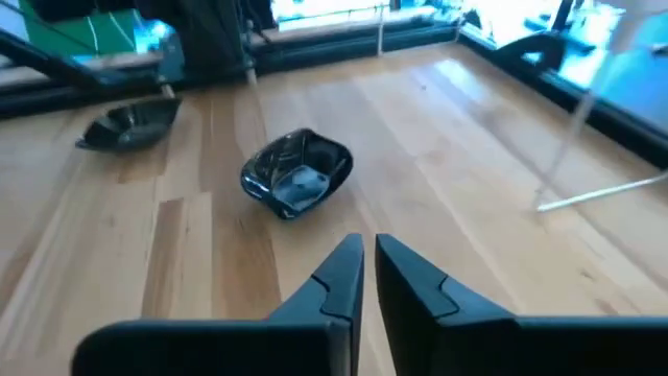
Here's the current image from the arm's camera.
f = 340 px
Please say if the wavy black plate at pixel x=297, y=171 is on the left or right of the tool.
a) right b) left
b
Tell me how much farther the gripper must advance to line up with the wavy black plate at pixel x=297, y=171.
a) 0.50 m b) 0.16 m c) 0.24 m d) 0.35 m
b
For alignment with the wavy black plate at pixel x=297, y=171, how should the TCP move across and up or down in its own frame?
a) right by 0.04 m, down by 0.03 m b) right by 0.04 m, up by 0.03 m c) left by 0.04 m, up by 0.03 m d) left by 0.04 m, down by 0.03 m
d
